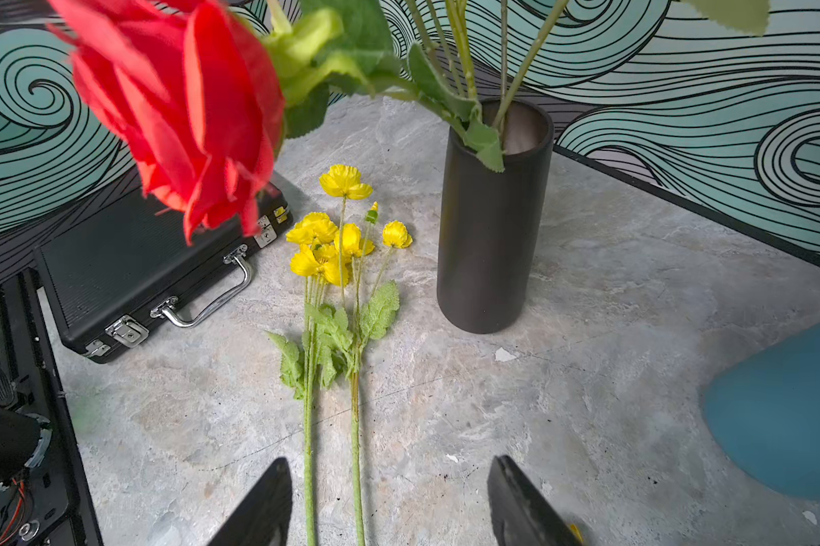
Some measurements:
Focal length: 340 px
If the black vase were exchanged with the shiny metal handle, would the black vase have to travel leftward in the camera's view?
yes
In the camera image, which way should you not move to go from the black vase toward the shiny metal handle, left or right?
right
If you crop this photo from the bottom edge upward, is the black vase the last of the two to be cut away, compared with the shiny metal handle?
yes
